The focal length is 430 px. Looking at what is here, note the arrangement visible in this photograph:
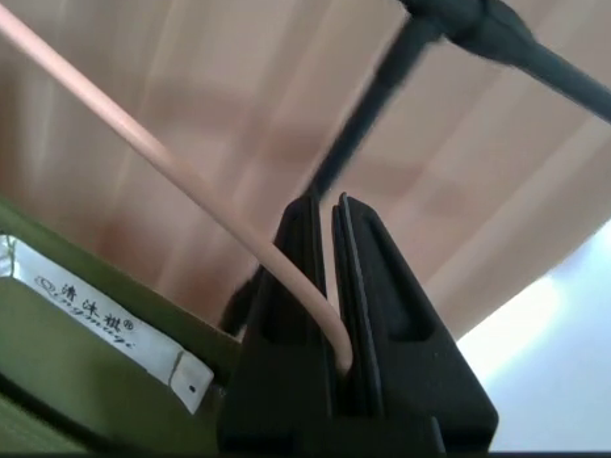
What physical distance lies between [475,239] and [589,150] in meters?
0.23

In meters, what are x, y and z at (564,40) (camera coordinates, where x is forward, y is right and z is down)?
(0.536, 0.326, -0.238)

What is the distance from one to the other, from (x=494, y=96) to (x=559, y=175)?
0.21m

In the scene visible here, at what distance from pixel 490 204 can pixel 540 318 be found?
0.28 m

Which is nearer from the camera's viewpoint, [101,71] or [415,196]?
[101,71]

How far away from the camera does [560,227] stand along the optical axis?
2.508ft

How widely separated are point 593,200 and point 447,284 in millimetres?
301

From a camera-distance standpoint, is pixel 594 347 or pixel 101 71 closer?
pixel 101 71

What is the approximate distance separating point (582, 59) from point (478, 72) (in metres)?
0.14

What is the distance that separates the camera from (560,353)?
2.598ft

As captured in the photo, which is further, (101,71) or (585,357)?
(585,357)

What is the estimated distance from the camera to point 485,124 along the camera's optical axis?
61.5 centimetres

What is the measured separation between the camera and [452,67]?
1.780ft

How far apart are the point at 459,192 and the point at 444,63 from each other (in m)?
0.24

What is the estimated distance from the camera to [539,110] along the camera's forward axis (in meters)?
0.61

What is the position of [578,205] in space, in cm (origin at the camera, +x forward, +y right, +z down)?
(73.1, 46.7, -4.0)

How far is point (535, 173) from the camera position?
68.7cm

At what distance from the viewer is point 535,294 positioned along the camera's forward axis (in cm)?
84.3

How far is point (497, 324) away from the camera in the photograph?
2.948 ft

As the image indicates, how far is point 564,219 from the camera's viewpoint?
2.468 ft

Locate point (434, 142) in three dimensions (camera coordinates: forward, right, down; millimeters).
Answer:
(636, 191, -129)
